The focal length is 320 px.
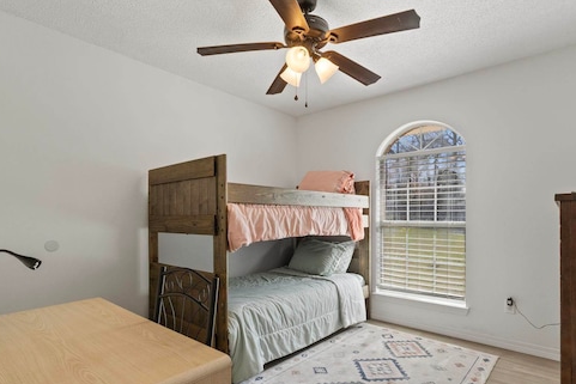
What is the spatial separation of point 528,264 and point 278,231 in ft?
6.95

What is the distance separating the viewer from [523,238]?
2669 mm

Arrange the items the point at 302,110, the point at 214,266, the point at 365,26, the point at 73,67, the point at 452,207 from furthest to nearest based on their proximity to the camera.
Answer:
the point at 302,110, the point at 452,207, the point at 73,67, the point at 214,266, the point at 365,26

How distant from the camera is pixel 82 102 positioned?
8.30 ft

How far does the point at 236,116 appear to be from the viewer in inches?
144

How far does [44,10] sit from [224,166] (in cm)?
154

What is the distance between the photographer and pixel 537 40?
2.48m

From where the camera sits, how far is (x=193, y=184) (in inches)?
91.1

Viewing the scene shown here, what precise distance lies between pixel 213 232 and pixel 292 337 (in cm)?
117

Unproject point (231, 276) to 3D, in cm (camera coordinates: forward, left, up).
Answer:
(342, 60, -92)

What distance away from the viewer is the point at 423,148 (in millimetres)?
3397

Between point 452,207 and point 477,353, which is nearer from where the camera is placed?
point 477,353

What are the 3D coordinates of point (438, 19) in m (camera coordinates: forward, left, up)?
(2.22, -1.01, 1.14)

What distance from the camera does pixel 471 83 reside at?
303cm

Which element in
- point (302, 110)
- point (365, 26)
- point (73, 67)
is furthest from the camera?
point (302, 110)

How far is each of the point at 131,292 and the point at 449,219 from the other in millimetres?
3000

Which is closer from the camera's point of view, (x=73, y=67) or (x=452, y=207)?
(x=73, y=67)

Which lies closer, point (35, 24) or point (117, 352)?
point (117, 352)

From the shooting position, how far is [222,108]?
11.5 ft

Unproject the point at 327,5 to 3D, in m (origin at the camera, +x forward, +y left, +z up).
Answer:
(2.09, -0.25, 1.15)

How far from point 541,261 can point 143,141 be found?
11.4 feet

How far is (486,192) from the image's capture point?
2.90 m

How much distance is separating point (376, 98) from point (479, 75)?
1.01 m
